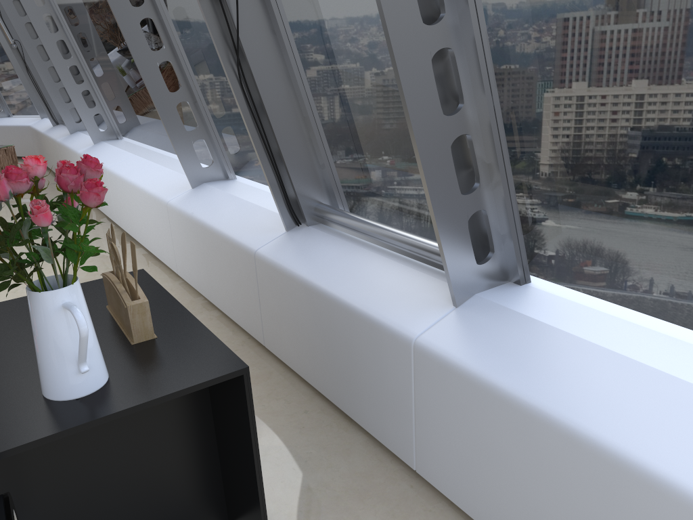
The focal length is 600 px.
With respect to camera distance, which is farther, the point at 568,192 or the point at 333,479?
the point at 333,479

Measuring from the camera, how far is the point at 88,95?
305 inches

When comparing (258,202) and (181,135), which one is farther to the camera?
(181,135)

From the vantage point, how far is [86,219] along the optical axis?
1386 mm

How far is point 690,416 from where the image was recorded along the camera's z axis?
5.11 feet

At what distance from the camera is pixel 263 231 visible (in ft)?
11.3

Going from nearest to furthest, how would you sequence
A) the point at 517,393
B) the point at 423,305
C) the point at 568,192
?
the point at 517,393 → the point at 568,192 → the point at 423,305

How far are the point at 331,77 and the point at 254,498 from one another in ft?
6.06

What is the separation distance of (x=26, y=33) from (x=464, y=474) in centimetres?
838

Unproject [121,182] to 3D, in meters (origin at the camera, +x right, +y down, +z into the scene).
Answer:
(-2.10, -0.72, 5.61)

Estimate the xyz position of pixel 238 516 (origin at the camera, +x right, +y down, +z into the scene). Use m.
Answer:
(-0.36, 0.85, 1.98)

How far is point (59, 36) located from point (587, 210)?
6819mm

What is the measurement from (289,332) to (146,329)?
1367 millimetres

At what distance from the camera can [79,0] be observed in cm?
574

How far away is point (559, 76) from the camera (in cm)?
175

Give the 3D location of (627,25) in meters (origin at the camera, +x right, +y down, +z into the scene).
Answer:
(0.71, -0.59, 1.51)

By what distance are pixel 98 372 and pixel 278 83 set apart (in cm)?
190

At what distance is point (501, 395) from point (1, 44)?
11445 mm

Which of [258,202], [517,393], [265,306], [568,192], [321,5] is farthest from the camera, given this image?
[258,202]

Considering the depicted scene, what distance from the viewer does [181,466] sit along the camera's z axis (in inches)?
76.7

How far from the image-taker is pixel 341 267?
2809mm

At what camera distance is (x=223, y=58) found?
290 cm
